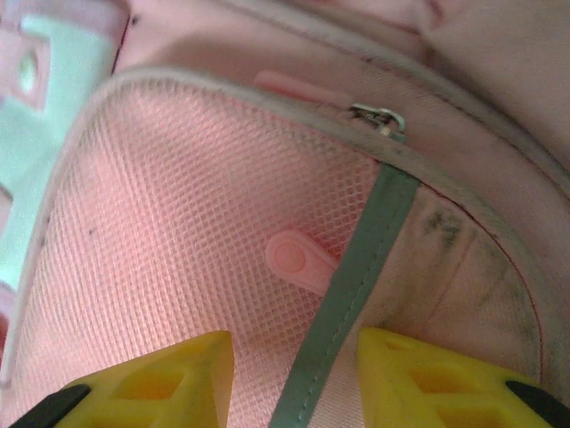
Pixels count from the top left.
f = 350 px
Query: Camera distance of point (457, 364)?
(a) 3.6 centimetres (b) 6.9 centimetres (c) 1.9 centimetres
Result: (b) 6.9 centimetres
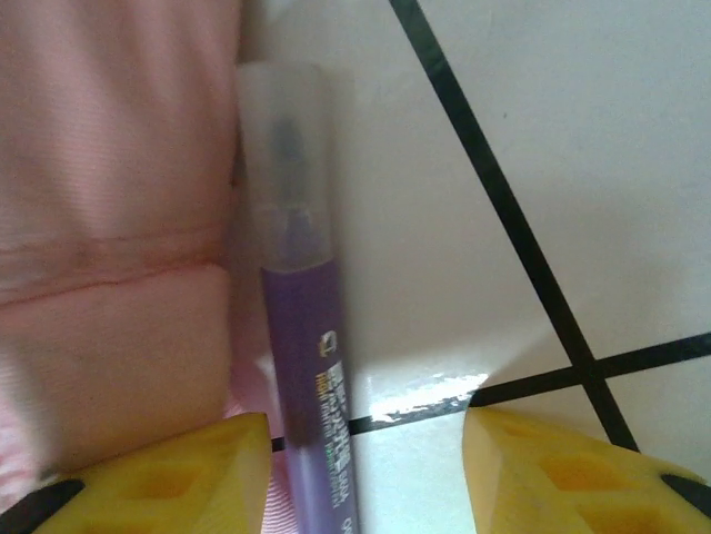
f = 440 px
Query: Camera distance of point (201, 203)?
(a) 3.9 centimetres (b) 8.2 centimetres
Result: (b) 8.2 centimetres
